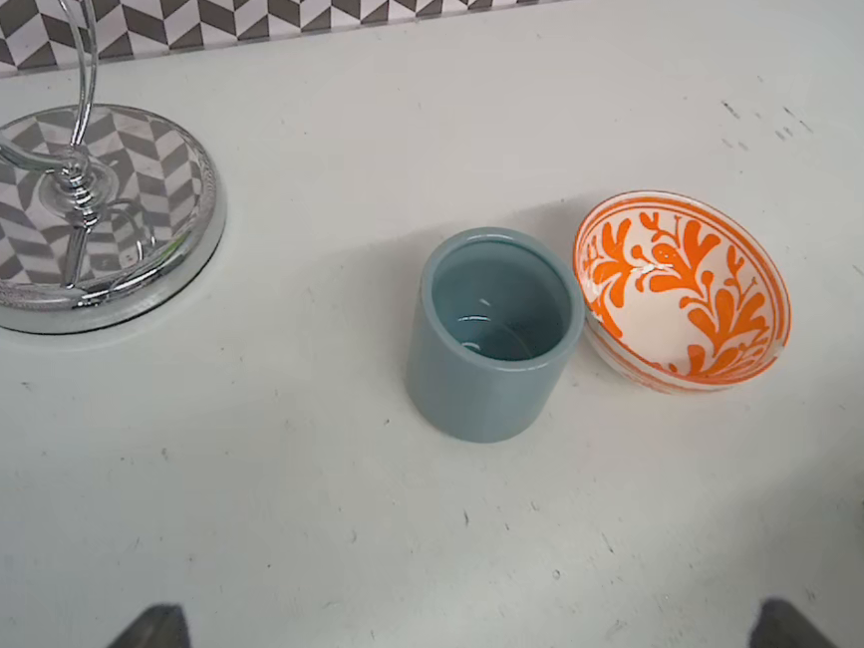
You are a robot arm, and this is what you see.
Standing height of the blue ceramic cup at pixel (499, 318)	7.3 cm
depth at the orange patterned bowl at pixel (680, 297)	38.7 cm
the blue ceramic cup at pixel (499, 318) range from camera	35.3 cm
